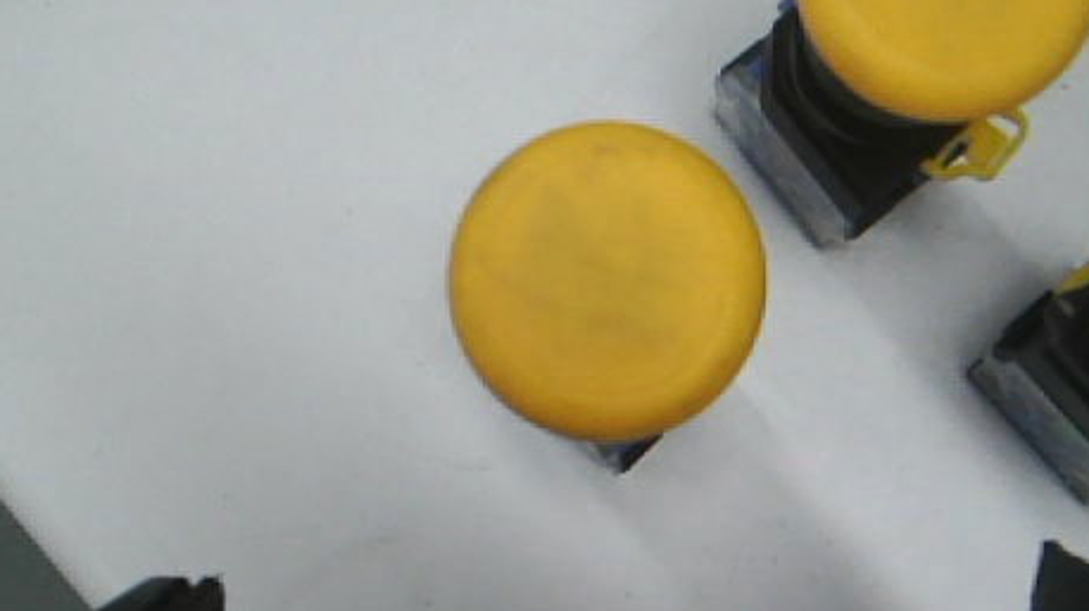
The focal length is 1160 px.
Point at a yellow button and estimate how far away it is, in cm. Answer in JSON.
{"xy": [607, 255], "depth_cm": 13.6}
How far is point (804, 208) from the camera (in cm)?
20.6
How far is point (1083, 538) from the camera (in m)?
0.211
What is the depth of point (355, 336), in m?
0.208
